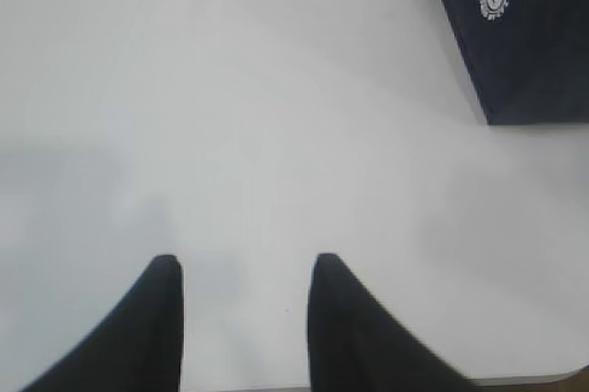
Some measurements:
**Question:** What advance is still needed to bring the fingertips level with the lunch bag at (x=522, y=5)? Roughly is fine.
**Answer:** 29 centimeters

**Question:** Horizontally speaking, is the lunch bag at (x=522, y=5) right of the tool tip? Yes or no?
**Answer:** Yes

